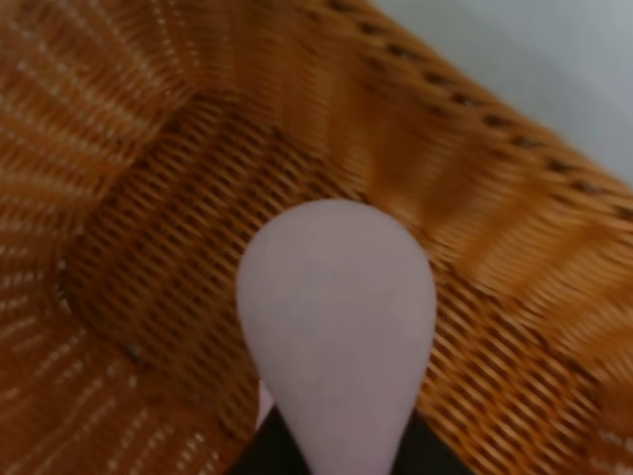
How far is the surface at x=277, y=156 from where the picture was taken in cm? 25.8 centimetres.
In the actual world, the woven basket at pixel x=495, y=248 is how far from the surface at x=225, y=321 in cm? 11.4 centimetres.
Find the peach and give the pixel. Not in view.
